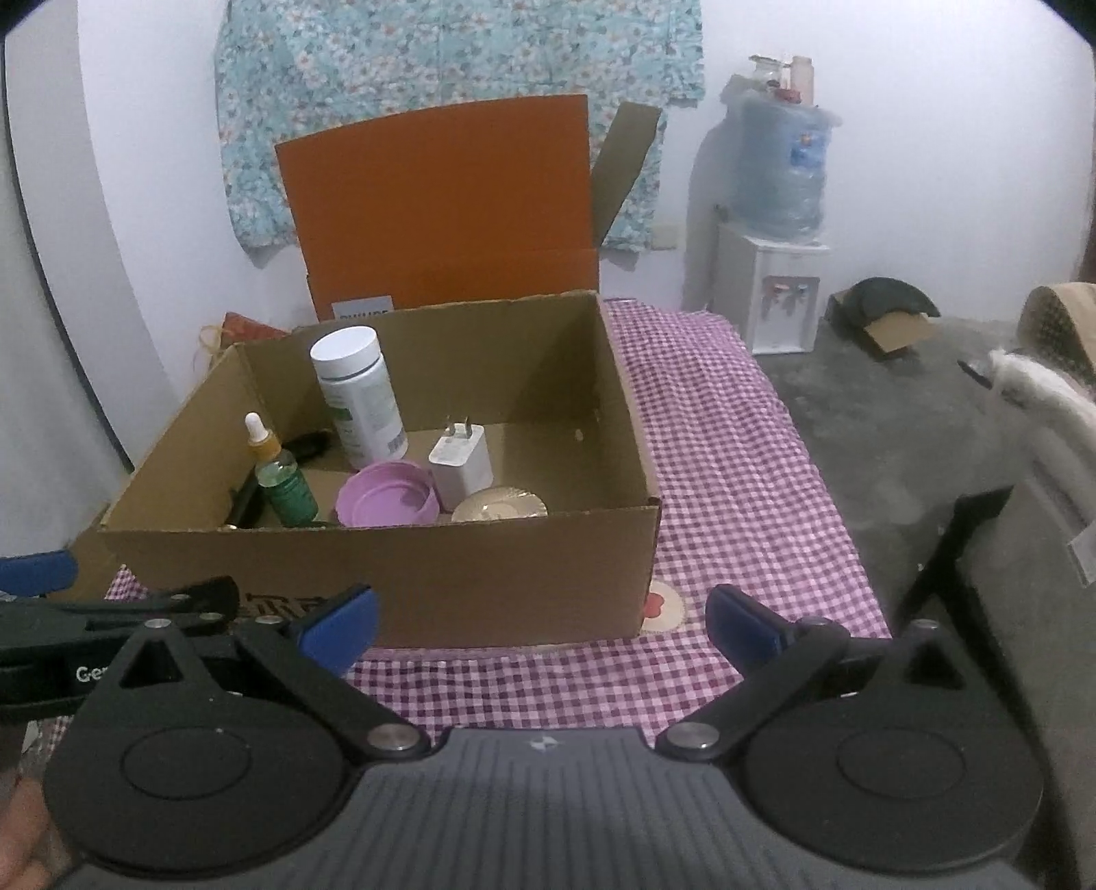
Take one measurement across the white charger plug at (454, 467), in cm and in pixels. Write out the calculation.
Physical size ~ 4.0 cm
Edges: (431, 474), (490, 457)
Size in the image = sqrt((490 - 431)**2 + (474 - 457)**2) = 61 px
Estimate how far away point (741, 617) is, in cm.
9.9
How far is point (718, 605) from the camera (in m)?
0.109
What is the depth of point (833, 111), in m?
1.171
